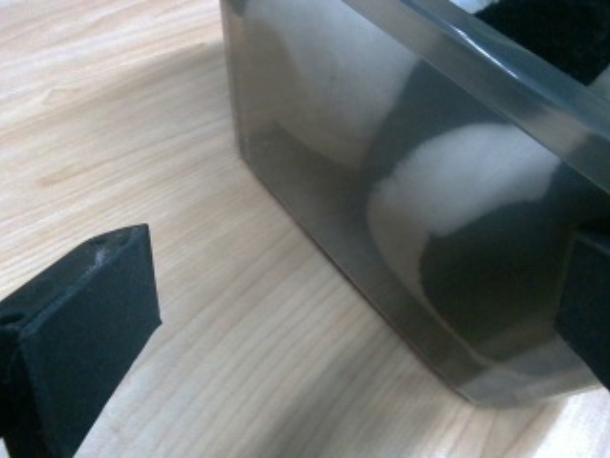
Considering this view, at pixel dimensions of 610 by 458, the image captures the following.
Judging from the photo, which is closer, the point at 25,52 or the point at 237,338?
the point at 237,338

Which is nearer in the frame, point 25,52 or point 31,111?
point 31,111

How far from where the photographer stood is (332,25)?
0.375 feet

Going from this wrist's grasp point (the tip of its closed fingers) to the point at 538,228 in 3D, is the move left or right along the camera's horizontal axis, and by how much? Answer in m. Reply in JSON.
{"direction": "right", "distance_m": 0.038}

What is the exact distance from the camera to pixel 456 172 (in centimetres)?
10.0

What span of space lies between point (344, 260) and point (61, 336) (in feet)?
0.45

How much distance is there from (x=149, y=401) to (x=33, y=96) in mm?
191

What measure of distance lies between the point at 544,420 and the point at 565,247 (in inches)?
4.77

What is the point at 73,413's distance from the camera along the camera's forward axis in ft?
0.22

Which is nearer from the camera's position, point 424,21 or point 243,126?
point 424,21

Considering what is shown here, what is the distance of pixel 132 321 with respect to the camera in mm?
85

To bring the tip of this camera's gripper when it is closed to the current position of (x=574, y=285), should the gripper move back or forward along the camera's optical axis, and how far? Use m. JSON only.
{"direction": "back", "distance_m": 0.033}

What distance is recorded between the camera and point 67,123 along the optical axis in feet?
0.76

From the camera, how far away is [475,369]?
15.0 cm

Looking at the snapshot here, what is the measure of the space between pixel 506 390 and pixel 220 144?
18.5 centimetres

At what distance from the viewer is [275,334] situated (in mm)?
175

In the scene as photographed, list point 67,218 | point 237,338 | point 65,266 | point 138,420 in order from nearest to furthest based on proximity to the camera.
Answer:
point 65,266 → point 138,420 → point 237,338 → point 67,218

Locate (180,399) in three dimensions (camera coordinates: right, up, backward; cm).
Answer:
(-4.7, -6.4, -15.5)

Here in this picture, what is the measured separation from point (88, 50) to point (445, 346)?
0.28 meters

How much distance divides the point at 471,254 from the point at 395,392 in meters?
0.08

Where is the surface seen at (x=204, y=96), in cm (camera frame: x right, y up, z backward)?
(-6.2, 8.3, -26.0)

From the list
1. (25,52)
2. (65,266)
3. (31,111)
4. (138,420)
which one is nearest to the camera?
(65,266)

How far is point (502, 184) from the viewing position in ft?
0.30

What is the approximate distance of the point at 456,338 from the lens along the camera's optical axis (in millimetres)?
150

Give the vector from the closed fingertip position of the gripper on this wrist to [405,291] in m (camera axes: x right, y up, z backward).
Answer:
(0.026, -0.017, -0.048)

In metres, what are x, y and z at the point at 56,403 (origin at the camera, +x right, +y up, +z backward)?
(-0.037, -0.026, -0.063)

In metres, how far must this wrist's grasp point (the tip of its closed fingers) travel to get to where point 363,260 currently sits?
0.06
